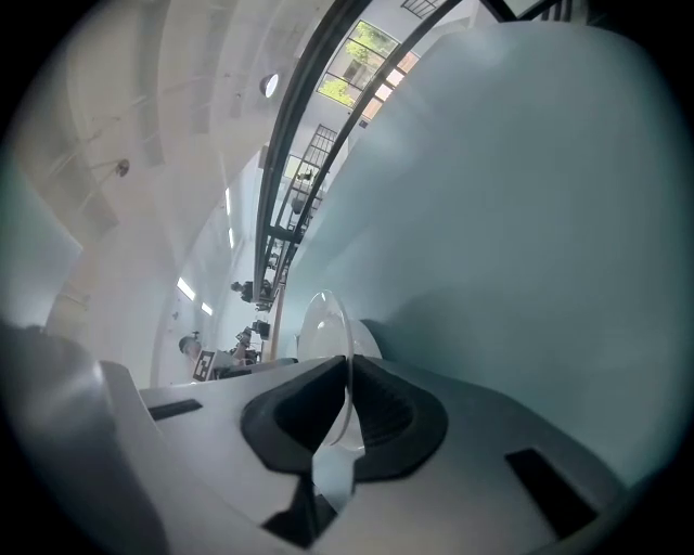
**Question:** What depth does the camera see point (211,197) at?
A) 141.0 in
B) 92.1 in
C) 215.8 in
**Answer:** B

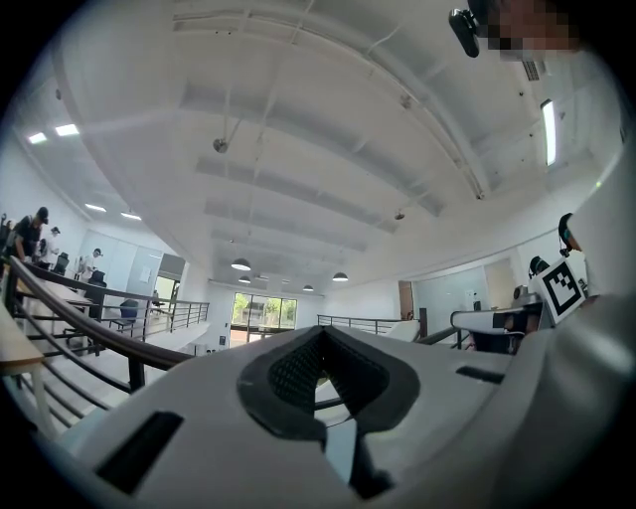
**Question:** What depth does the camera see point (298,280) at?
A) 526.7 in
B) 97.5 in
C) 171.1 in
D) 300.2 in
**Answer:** D

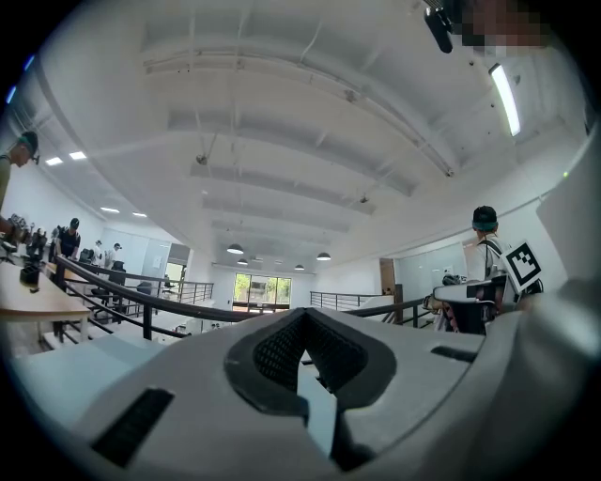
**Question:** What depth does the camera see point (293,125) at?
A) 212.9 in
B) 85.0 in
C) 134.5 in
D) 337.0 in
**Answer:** B

